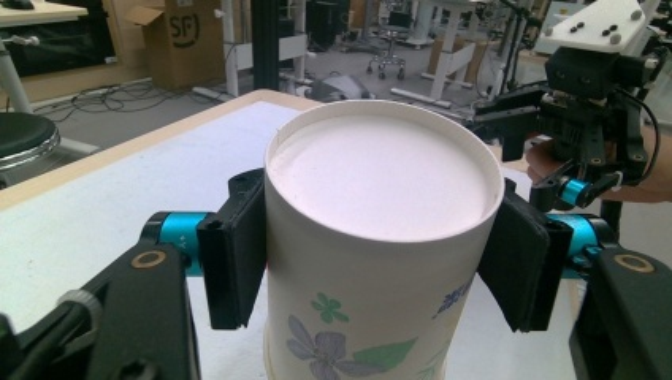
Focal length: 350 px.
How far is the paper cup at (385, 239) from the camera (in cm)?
8.2
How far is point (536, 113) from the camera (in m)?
0.27
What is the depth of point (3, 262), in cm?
27.8
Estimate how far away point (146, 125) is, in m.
1.97
